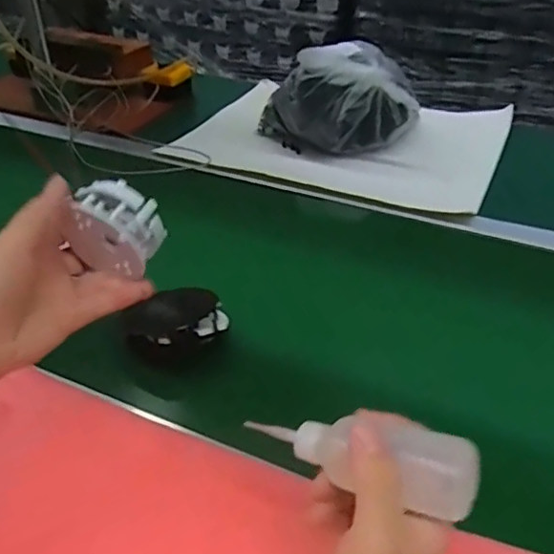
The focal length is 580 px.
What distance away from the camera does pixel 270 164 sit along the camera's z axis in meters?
0.897

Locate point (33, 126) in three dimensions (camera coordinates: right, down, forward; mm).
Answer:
(-423, -262, 1014)

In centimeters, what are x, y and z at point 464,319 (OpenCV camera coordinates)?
(24.1, 5.4, 74.6)

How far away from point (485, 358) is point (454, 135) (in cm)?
38.9

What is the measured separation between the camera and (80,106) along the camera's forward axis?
3.283 ft

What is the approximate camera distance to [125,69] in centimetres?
103.2

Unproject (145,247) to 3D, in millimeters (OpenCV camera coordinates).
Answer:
(-85, -19, 376)

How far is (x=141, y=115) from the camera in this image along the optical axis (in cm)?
99.9

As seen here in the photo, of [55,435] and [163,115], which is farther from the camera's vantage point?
[163,115]

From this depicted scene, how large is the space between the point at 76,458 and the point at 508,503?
0.581 m

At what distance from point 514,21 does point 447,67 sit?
0.226 metres

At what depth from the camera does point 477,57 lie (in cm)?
185.8

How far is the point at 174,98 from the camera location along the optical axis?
3.437 feet

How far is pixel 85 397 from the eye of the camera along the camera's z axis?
0.486 m

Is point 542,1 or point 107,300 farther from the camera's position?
point 542,1

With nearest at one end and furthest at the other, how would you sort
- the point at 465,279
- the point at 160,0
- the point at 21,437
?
the point at 21,437
the point at 465,279
the point at 160,0

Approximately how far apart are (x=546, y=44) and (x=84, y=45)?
1.435m

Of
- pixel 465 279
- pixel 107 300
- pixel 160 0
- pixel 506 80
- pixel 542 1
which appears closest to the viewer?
pixel 107 300

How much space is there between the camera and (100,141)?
0.936m

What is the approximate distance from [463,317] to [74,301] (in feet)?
1.734

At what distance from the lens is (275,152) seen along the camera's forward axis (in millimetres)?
917

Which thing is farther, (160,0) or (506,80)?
(160,0)

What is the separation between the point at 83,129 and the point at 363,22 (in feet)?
4.959
